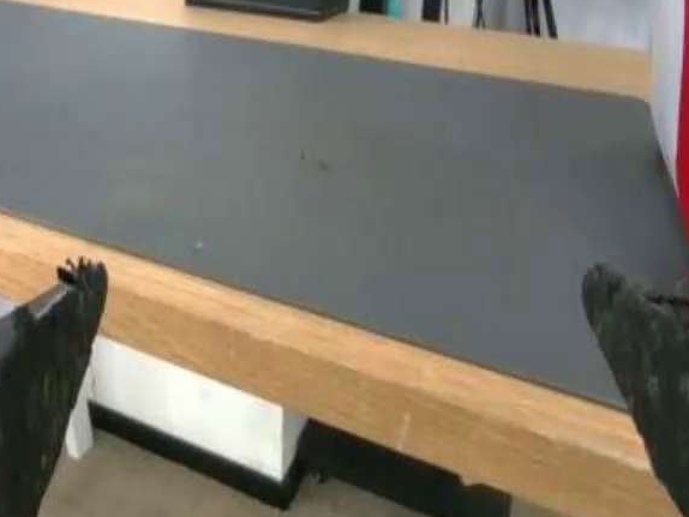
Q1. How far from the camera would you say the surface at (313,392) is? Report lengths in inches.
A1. Looks like 9.8 inches.

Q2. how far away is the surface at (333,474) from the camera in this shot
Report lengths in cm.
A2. Maybe 127.5 centimetres.

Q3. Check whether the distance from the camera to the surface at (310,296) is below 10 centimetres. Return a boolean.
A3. False

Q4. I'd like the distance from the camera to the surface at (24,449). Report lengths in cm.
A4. 9.3 centimetres.

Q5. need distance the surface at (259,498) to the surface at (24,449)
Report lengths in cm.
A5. About 120.5 centimetres apart.

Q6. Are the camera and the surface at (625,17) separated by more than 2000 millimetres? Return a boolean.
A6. True

